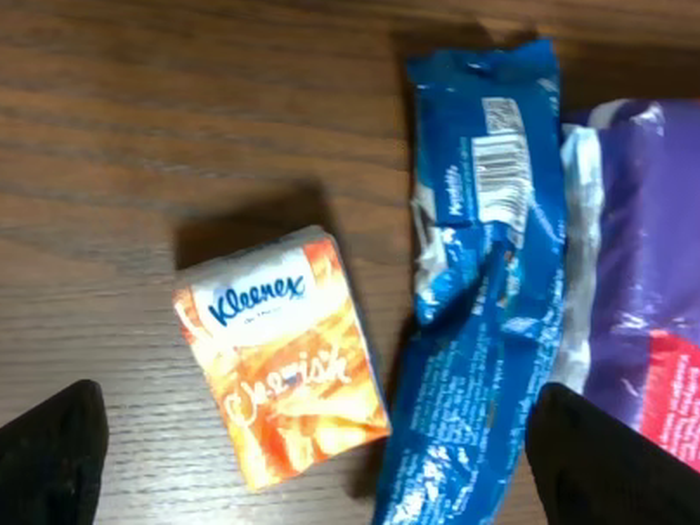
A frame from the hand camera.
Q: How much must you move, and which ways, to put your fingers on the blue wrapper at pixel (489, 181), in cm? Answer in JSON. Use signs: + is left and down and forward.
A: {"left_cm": -5.6, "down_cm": -0.3, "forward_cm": 9.6}
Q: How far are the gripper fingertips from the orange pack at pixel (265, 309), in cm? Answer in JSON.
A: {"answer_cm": 7.8}
